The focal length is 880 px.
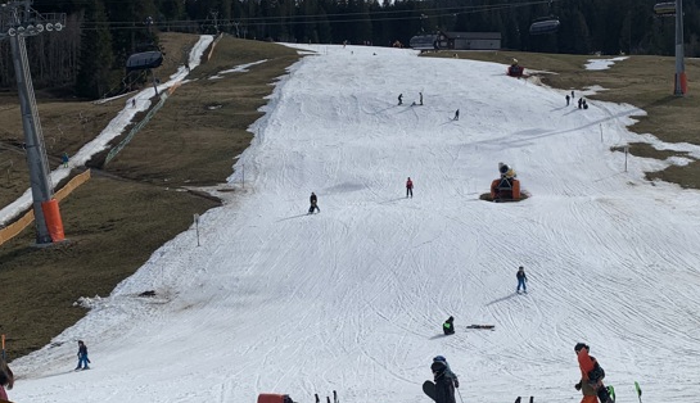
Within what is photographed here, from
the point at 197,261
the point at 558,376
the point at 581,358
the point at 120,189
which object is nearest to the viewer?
the point at 581,358

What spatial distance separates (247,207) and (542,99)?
35.2m

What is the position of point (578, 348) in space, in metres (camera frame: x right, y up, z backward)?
(3.90, -2.51, -14.77)

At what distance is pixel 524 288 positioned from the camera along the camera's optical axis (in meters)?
32.4

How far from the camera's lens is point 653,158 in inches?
2151

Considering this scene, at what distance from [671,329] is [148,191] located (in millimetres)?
33048

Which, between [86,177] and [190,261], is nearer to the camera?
[190,261]

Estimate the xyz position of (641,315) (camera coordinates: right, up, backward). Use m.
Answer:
(9.62, -3.75, -28.46)

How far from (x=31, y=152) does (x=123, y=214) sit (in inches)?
222

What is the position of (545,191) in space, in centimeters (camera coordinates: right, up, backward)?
(1108, 55, -4921)

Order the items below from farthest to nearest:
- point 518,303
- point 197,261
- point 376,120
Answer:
point 376,120, point 197,261, point 518,303

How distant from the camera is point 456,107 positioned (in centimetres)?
7184

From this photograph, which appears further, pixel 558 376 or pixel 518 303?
pixel 518 303

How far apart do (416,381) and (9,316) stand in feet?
67.9

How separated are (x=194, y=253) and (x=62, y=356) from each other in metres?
10.7

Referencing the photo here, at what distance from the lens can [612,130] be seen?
206 feet

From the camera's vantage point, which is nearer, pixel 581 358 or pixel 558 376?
pixel 581 358

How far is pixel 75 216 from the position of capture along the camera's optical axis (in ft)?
160

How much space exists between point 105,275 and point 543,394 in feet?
82.7

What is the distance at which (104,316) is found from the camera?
115 ft

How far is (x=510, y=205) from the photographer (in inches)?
1737

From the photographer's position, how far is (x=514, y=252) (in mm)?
36756

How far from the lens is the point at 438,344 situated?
26.8 metres
